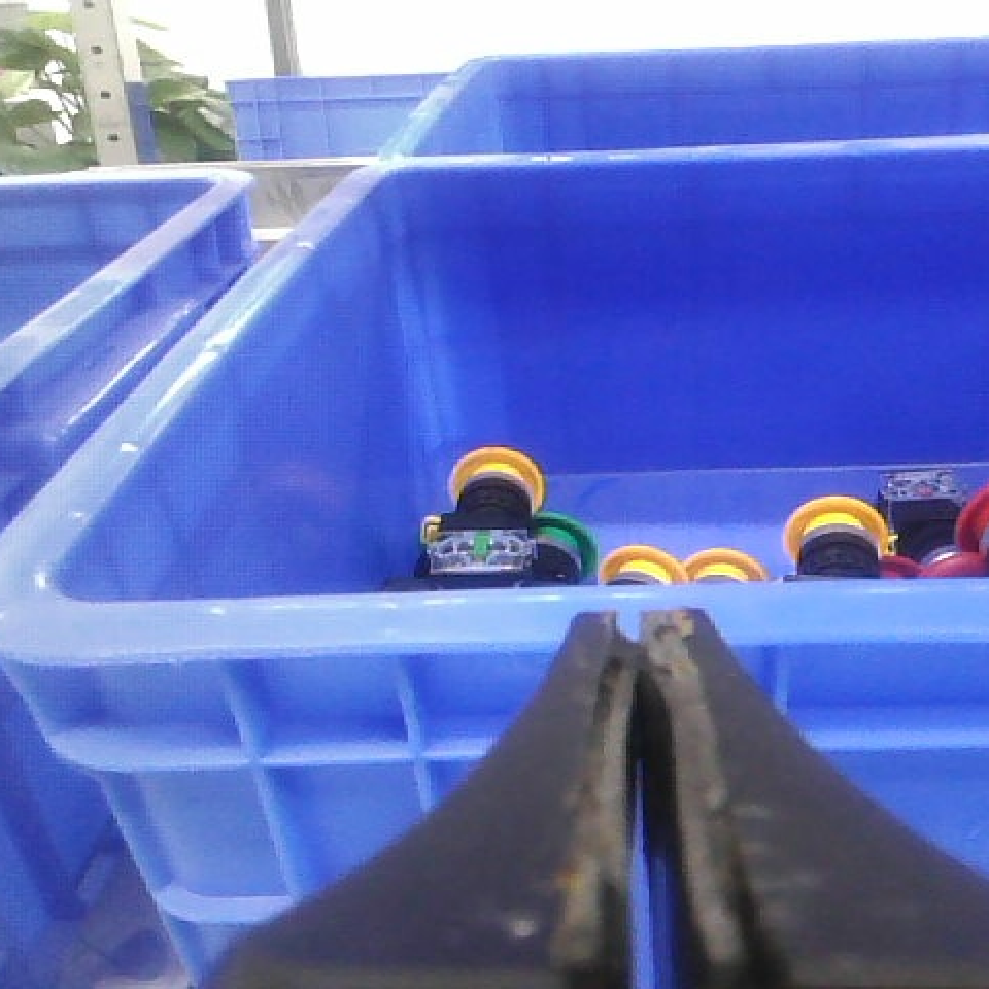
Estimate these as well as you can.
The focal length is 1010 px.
(1) Would the fingertips overshoot the yellow-capped button at (493,481) if the gripper advanced 20 in?
a: No
b: Yes
Solution: b
(2) Along the image's horizontal axis, which side of the jaws does the yellow-capped button at (493,481) fall on?
a: left
b: right
Solution: a
